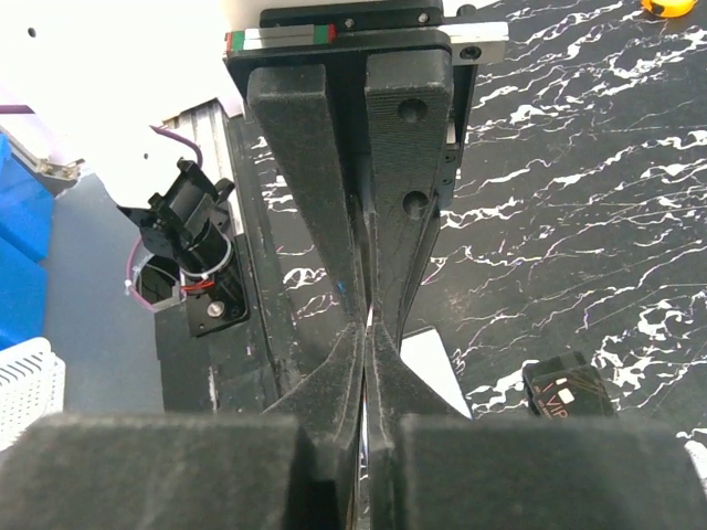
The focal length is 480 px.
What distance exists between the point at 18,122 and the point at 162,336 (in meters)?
0.431

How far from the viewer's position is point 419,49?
4.85 inches

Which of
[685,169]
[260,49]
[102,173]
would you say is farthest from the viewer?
[685,169]

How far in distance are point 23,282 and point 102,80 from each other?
1.109ft

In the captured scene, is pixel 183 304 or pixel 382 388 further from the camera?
pixel 183 304

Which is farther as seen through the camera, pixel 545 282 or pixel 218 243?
pixel 218 243

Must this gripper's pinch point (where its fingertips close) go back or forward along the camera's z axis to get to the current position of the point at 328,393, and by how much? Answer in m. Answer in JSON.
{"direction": "back", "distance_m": 0.061}

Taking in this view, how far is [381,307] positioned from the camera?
0.171 meters

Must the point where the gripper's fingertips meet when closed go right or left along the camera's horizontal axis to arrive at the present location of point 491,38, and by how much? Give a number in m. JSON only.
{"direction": "right", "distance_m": 0.034}

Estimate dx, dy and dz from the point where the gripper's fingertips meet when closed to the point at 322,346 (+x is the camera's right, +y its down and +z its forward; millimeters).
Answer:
(-36, 64, 348)

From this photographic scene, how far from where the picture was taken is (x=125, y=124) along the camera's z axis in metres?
0.414

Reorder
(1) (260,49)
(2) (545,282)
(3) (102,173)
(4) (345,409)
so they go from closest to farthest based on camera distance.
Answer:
(4) (345,409) → (1) (260,49) → (3) (102,173) → (2) (545,282)

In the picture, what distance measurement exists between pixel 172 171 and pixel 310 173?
1.201ft

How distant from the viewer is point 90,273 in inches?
25.19

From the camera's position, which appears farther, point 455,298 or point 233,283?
point 233,283

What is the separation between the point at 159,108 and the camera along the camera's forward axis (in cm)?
76.6

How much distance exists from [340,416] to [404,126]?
8.2 cm

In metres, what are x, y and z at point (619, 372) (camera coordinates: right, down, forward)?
(0.233, 0.095, 0.409)

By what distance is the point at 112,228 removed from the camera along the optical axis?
677mm

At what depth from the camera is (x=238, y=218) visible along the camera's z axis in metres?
0.631

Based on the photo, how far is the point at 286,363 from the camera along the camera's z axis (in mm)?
499

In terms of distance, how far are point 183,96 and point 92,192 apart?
0.203m

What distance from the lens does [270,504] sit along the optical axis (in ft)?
0.102

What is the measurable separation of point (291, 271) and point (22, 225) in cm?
37.5

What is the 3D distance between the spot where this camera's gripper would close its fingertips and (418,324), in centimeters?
34.2

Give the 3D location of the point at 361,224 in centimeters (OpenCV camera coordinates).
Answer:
(0.3, -1.4, 16.3)

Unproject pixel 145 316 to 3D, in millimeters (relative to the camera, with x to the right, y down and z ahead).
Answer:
(-246, 61, 575)
